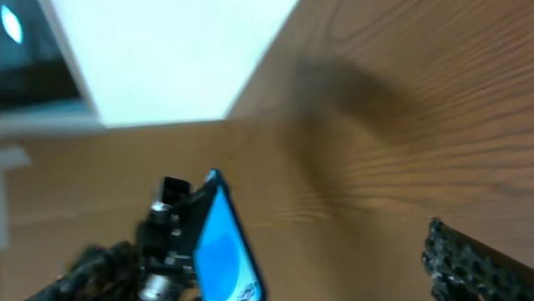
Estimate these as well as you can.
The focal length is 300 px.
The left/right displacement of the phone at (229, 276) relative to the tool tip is 3.6 cm left.
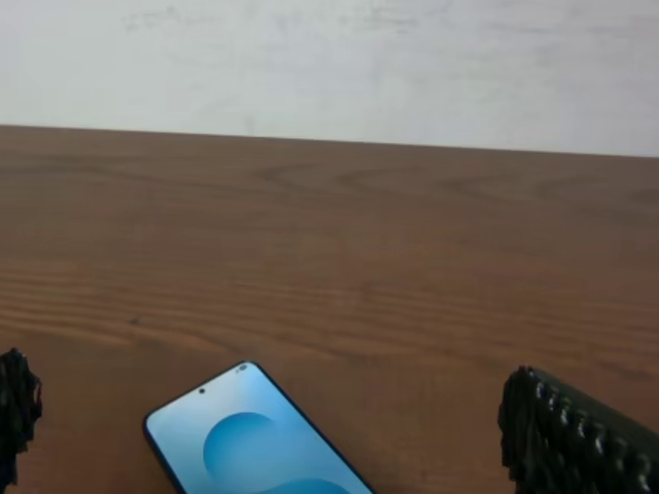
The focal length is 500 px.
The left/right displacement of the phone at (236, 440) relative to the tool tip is 1.6 cm left.
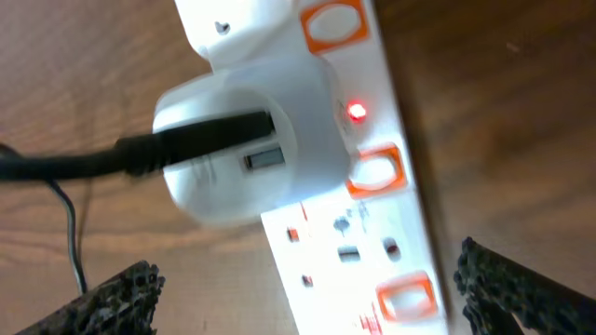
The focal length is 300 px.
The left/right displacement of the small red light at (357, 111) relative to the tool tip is 2.2 cm right.
